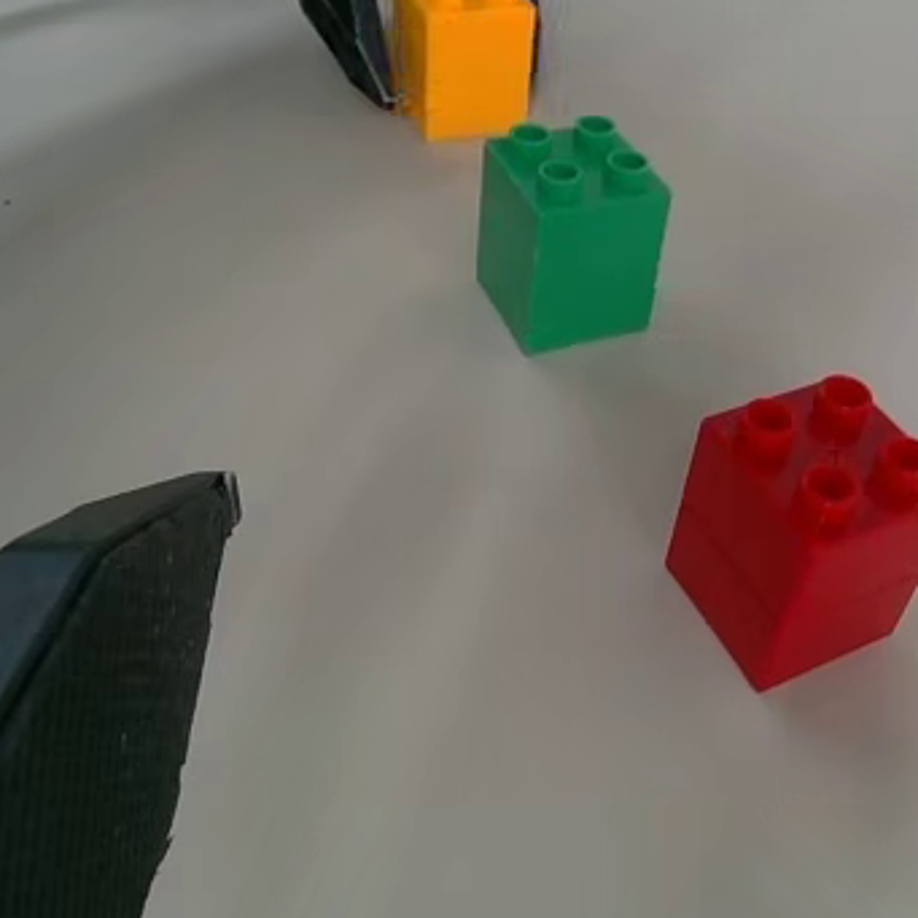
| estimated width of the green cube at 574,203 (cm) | 4 |
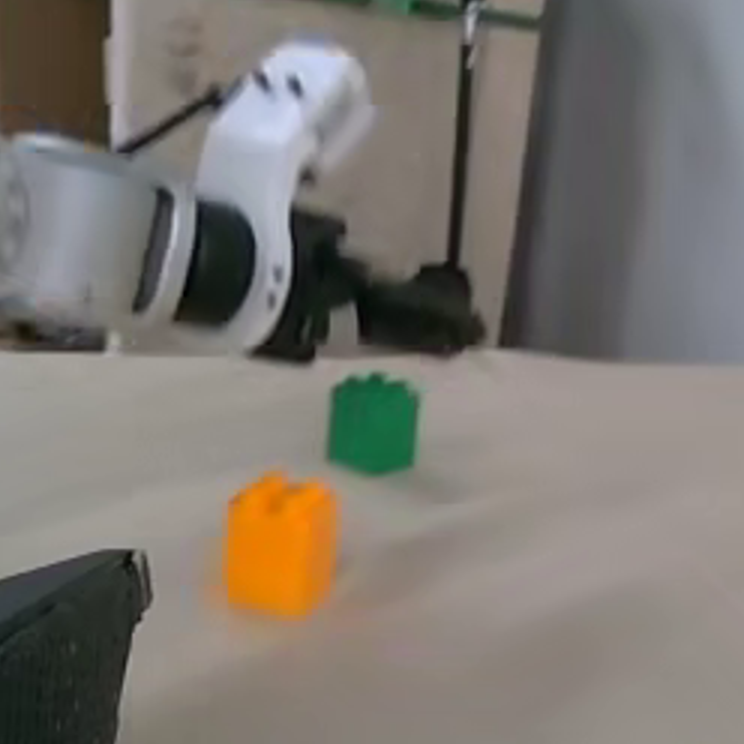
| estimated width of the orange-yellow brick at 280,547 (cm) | 4 |
